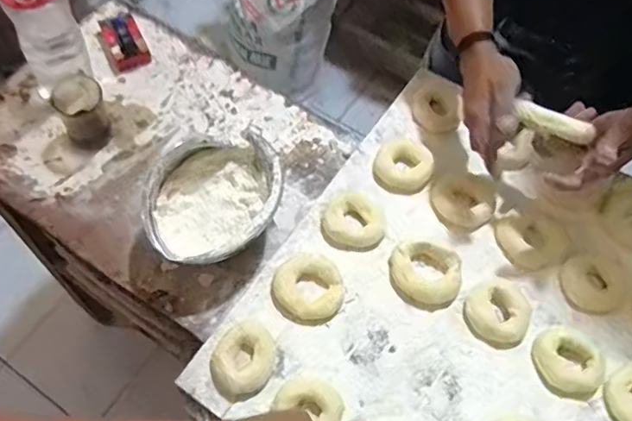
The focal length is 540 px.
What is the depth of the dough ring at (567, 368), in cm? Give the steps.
Edge pixels: (533, 363), (604, 363)
Real size ≈ 8.1 cm
Size in pixels = 604 - 533 = 71 px
Depth = focal length × real size / size in pixels = 540 × 8.1 / 71 = 61.6 cm
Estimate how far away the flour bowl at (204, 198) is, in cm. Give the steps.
Edge pixels: (143, 197), (281, 197)
Real size ≈ 18.0 cm
Size in pixels = 281 - 143 = 138 px
Depth = focal length × real size / size in pixels = 540 × 18.0 / 138 = 70.4 cm
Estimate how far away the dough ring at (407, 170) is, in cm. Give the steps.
Edge pixels: (372, 167), (434, 167)
Real size ≈ 8.1 cm
Size in pixels = 434 - 372 = 62 px
Depth = focal length × real size / size in pixels = 540 × 8.1 / 62 = 70.5 cm
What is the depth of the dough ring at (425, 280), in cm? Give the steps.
Edge pixels: (388, 275), (461, 275)
Real size ≈ 8.5 cm
Size in pixels = 461 - 388 = 73 px
Depth = focal length × real size / size in pixels = 540 × 8.5 / 73 = 62.9 cm
